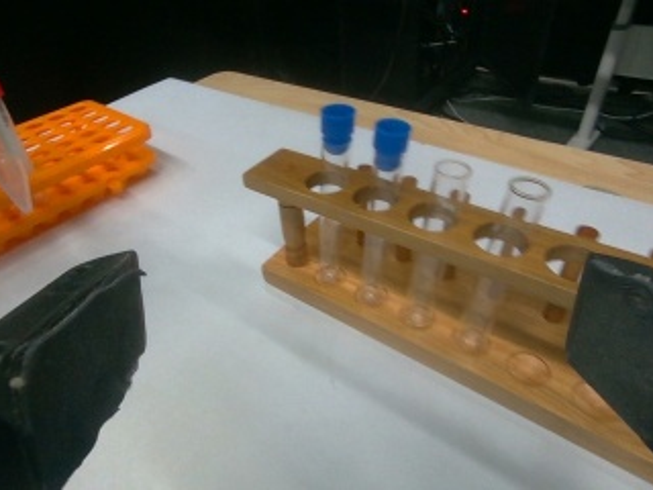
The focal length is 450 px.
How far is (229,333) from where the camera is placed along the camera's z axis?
268 millimetres

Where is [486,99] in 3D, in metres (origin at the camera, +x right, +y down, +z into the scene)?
(0.694, -0.635, 1.949)

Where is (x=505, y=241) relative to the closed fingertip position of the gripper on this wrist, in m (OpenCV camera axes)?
(0.069, -0.008, 0.073)

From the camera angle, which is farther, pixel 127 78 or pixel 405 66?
pixel 405 66

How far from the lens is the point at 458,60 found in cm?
190.0

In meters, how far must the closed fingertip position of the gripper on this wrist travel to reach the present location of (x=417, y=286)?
0.127

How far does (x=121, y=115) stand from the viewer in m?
0.415

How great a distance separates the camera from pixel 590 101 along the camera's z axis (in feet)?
4.897

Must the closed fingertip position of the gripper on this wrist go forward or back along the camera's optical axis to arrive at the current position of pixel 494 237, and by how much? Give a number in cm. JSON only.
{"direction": "forward", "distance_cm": 7.7}

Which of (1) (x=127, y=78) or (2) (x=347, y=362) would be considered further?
(1) (x=127, y=78)

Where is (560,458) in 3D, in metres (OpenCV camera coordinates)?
(0.105, 0.096, 0.202)

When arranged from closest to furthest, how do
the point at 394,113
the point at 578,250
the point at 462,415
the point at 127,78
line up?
the point at 578,250 < the point at 462,415 < the point at 394,113 < the point at 127,78

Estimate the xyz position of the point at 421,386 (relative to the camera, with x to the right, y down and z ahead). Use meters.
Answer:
(0.049, 0.074, 0.234)

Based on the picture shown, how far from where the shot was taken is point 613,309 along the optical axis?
0.256ft

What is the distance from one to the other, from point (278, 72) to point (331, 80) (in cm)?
19.9

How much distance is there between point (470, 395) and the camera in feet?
0.749

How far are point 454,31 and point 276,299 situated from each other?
6.193 ft

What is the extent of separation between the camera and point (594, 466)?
0.652 feet

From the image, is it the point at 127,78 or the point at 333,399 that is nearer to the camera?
the point at 333,399

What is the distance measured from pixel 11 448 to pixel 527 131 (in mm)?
1895

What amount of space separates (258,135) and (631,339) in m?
0.429

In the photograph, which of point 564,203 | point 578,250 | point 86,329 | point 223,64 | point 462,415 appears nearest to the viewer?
point 86,329

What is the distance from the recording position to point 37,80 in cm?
100.6

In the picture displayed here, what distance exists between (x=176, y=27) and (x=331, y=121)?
1.368 metres

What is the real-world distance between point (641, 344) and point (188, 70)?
1557 mm

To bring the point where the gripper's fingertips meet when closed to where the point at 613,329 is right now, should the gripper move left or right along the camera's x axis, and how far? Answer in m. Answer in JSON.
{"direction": "right", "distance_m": 0.045}

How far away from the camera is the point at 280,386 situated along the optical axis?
0.782ft
